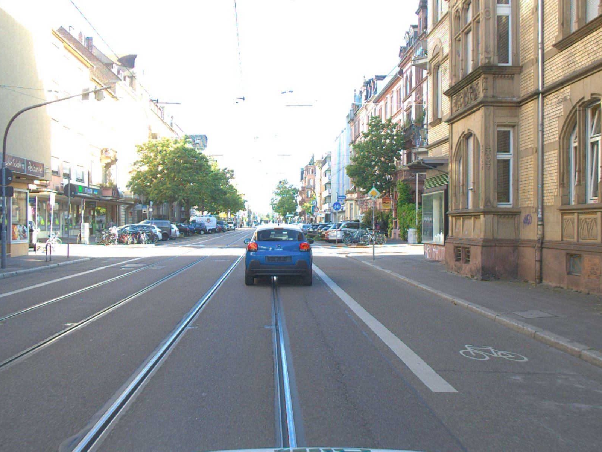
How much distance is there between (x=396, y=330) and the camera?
899cm

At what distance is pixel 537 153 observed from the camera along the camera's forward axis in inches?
614

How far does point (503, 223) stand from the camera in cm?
1658

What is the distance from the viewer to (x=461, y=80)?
18112mm

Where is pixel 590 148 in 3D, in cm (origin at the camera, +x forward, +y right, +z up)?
(1369, 646, 164)

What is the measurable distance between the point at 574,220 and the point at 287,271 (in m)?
6.69

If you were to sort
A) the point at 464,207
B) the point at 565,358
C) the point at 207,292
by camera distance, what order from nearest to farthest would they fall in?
the point at 565,358, the point at 207,292, the point at 464,207

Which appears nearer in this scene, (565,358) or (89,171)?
(565,358)

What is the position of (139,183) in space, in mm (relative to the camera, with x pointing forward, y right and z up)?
(60506, -16132, 4072)

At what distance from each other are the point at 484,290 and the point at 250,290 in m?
5.35

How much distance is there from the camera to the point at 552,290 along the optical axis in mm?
13607

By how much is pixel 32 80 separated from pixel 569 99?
21572 millimetres

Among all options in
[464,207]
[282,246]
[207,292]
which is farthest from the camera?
[464,207]

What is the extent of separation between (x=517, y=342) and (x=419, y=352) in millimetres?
1797

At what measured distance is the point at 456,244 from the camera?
18616 millimetres

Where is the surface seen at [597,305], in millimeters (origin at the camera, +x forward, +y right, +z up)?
(11068, 5354, -1363)

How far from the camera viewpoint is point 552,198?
1502 cm

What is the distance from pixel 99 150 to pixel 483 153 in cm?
5129

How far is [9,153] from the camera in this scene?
77.6ft

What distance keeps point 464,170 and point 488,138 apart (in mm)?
2078

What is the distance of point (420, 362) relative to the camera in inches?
275

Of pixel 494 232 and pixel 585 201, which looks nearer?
pixel 585 201

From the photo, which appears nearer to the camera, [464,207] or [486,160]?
[486,160]
